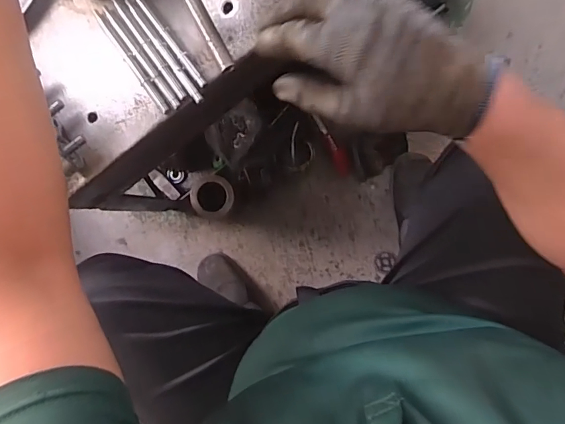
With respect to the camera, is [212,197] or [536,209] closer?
[536,209]

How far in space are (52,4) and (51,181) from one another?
1.162 feet

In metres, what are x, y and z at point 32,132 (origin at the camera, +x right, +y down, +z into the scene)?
(-0.189, -0.060, 0.315)

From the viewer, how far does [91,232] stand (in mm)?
1005

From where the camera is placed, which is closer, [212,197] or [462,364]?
[462,364]

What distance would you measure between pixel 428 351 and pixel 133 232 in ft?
2.636

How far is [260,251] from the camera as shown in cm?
97.1

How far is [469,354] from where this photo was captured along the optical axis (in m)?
0.323

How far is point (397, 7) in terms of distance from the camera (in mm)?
289

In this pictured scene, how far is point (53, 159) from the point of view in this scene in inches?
13.20

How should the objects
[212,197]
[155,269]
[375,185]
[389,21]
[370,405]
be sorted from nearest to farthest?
1. [389,21]
2. [370,405]
3. [155,269]
4. [212,197]
5. [375,185]

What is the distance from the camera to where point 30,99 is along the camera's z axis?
0.322m

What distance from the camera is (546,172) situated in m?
0.338

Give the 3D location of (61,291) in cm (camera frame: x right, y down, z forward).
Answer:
(-16.0, 5.8, 30.4)

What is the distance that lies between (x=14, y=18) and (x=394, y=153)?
2.424 feet

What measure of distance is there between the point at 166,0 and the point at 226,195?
39.0 centimetres

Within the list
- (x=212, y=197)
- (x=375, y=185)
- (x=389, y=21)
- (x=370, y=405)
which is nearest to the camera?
(x=389, y=21)

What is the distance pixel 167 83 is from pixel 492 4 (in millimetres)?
743

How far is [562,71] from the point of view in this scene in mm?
905

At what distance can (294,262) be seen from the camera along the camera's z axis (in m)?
0.966

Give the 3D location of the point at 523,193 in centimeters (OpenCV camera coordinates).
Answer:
(20.4, -1.6, 36.7)

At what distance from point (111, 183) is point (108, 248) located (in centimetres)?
46.2

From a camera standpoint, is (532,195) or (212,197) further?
(212,197)
